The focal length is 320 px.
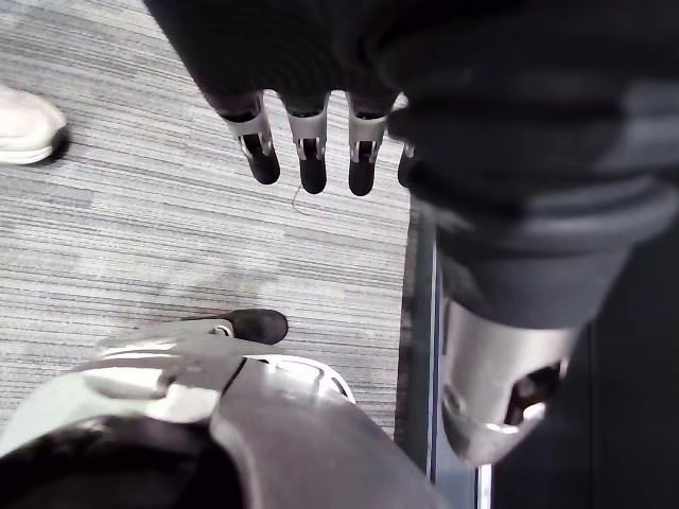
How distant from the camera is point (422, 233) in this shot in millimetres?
637

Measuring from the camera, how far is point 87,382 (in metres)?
0.16

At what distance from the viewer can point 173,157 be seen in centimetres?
56.0

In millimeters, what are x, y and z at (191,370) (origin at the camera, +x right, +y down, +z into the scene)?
(-87, 58, 175)

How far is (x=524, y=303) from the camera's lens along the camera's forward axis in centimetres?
7.1

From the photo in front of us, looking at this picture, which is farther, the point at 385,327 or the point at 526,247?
the point at 385,327

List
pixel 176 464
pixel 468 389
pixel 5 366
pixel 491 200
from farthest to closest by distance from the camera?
pixel 5 366 → pixel 176 464 → pixel 468 389 → pixel 491 200

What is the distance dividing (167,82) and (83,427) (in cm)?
62.6

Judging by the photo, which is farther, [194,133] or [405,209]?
[405,209]

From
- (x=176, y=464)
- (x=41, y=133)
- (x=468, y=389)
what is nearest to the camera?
(x=468, y=389)

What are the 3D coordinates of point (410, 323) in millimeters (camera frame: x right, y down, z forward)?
(118, 118, 641)

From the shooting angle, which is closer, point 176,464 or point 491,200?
point 491,200

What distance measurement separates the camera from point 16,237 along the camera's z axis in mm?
477

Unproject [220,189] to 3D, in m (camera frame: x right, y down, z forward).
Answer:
(-0.234, -0.135, 0.576)

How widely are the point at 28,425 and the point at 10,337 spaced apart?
0.47 metres

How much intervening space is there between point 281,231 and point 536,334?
557 mm

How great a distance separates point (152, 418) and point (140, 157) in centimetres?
53.9

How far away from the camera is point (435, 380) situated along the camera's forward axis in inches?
19.79

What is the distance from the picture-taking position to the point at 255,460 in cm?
11.2

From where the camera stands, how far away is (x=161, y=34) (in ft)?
1.93

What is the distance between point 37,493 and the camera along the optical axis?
120 millimetres

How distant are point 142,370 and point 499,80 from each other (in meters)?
0.20

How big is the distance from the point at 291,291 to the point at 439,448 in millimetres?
349
